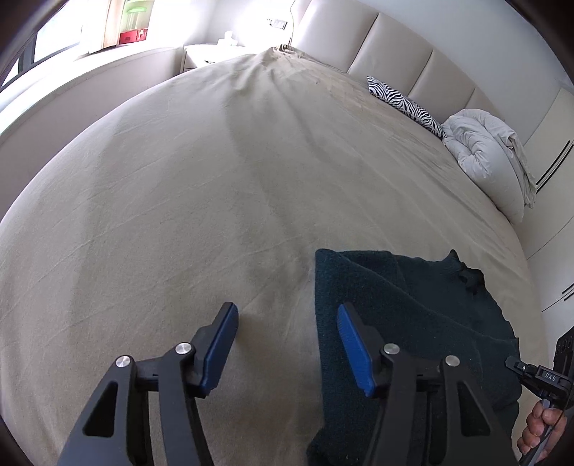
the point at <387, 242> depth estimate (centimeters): 22.7
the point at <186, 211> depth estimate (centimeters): 15.9
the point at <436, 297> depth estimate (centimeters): 20.1
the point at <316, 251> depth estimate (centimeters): 17.8
